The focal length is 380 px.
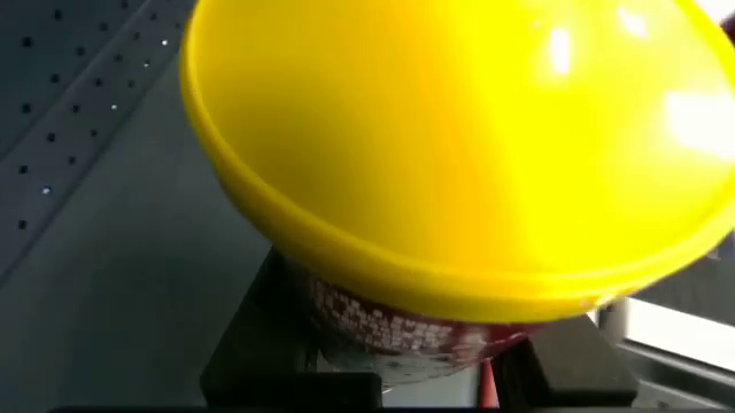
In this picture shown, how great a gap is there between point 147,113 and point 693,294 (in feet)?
1.897

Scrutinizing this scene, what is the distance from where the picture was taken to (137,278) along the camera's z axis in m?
0.236

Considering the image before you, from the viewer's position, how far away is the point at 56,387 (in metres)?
0.205

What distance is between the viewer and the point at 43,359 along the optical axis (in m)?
0.210

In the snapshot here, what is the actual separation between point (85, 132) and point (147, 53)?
0.279ft

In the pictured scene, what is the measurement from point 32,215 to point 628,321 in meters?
0.532

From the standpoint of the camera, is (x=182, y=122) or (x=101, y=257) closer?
(x=101, y=257)

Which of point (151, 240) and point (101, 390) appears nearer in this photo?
point (101, 390)

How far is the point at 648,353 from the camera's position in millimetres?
397

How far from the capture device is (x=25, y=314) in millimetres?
220

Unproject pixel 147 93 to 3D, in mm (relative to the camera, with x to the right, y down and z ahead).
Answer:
(-179, -99, 306)

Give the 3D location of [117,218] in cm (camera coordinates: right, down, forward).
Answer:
(-16.7, 0.3, 25.2)

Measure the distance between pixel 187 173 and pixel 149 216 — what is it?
4.0 cm

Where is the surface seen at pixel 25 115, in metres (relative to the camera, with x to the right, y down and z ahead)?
(-0.193, -0.057, 0.213)

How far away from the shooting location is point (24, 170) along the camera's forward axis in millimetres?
221

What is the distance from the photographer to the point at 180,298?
233 millimetres

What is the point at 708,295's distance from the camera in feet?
1.378

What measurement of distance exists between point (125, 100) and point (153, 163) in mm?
57

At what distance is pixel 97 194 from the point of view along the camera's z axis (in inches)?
10.18

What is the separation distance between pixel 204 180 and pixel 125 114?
0.086 meters

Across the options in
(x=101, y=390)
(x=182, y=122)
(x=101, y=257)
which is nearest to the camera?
(x=101, y=390)

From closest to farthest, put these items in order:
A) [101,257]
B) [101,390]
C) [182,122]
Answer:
[101,390] → [101,257] → [182,122]
